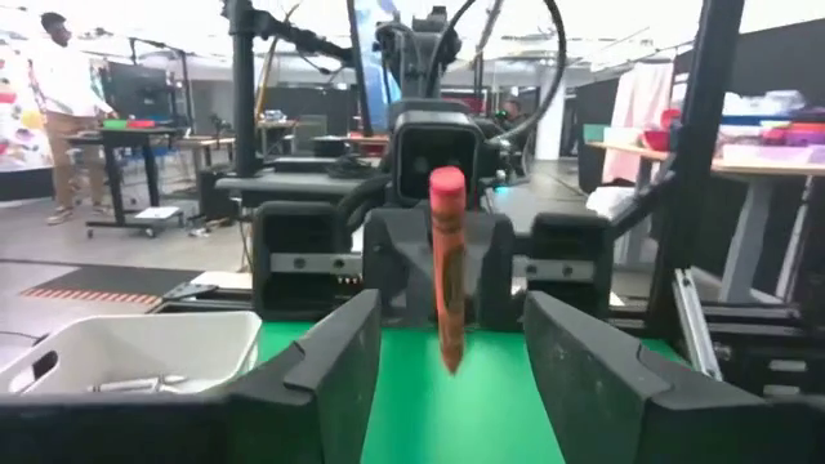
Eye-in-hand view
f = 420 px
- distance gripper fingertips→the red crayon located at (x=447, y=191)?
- Approx. 3.1 cm.
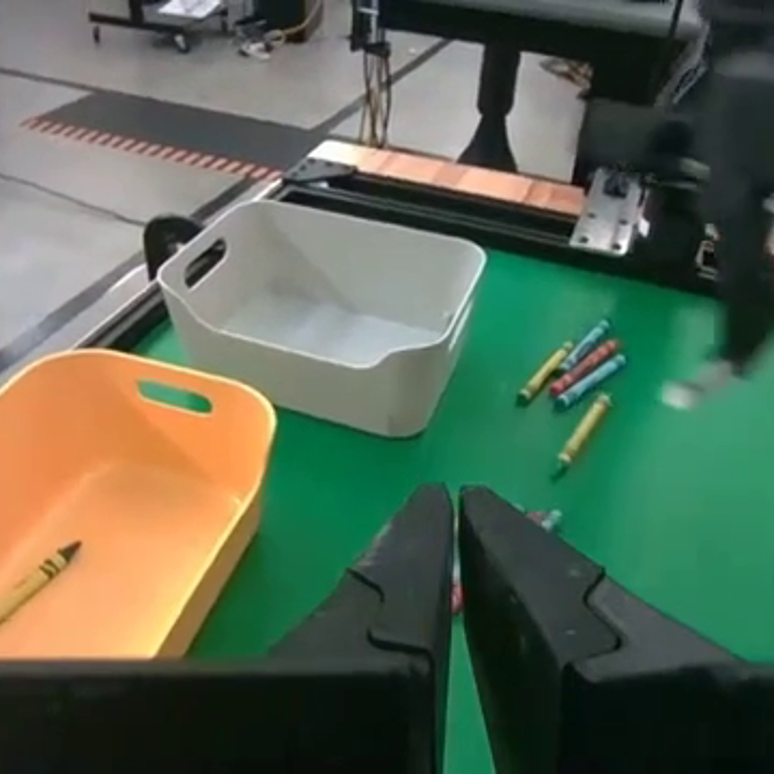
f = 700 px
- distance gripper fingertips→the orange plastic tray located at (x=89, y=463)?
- Approx. 35.7 cm.
